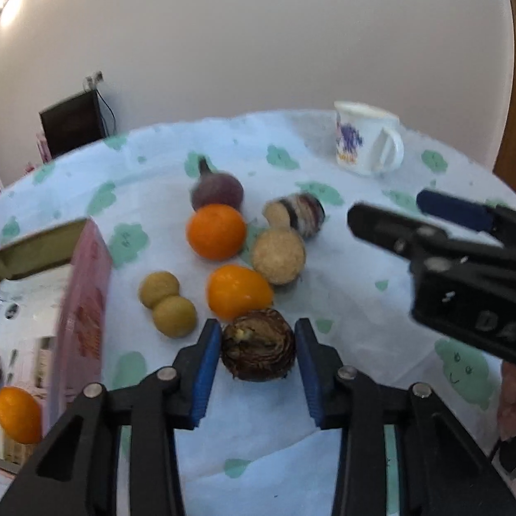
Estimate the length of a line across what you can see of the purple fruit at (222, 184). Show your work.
Real size ≈ 4.0 cm
Edges: (196, 184), (240, 184)
Size in pixels = 240 - 196 = 44 px
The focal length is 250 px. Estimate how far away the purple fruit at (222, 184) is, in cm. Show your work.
Depth = focal length · real size / size in pixels = 250 · 4.0 / 44 = 22.7 cm
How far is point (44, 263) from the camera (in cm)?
18.5
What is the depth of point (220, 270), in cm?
15.4
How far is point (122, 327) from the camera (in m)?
0.15
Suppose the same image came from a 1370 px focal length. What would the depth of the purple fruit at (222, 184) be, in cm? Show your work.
Depth = focal length · real size / size in pixels = 1370 · 4.0 / 44 = 124.5 cm
